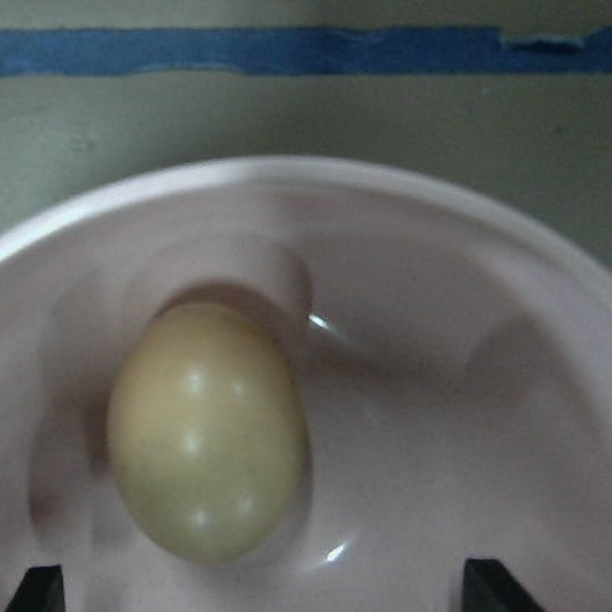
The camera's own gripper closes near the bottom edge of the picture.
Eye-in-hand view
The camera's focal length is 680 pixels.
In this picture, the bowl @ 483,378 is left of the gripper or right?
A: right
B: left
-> A
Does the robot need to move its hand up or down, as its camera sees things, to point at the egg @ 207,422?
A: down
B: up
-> B
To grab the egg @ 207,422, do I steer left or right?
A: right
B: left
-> B
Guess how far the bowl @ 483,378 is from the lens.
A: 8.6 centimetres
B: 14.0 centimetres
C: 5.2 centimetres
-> B
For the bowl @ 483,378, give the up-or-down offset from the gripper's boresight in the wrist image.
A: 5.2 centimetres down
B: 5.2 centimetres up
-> B
